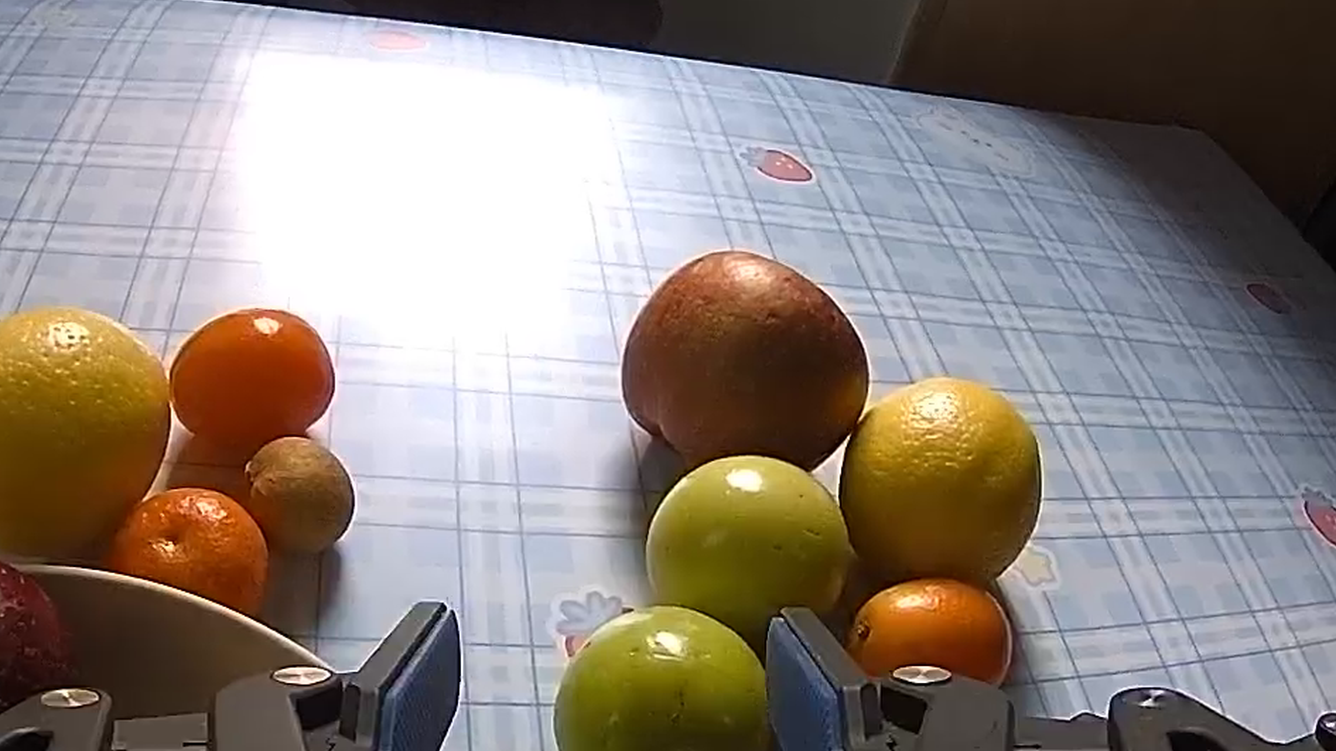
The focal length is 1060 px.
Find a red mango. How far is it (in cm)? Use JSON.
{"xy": [741, 357], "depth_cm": 26.2}
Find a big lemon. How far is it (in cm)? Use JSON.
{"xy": [47, 427], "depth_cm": 20.5}
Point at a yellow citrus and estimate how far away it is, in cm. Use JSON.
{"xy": [943, 477], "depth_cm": 25.0}
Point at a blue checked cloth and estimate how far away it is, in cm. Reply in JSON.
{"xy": [419, 210], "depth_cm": 35.9}
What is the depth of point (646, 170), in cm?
40.9
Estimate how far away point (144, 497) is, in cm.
22.6
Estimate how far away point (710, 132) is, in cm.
44.4
